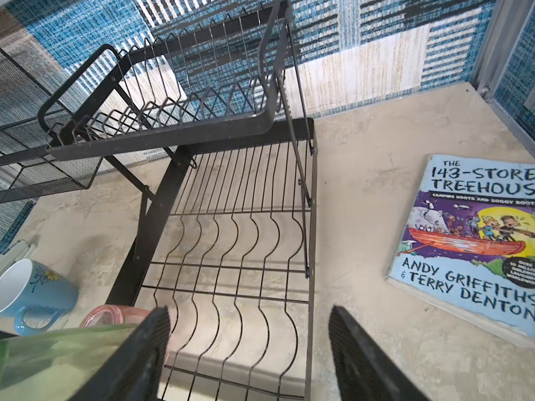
(1) Lateral offset, tool tip to the book at 469,262 in cm? Tell me briefly.
Solution: Close to 25 cm to the right.
(2) Give me the range from the camera to the book at 469,262. [cm] Tell me briefly.
Solution: 27 cm, roughly.
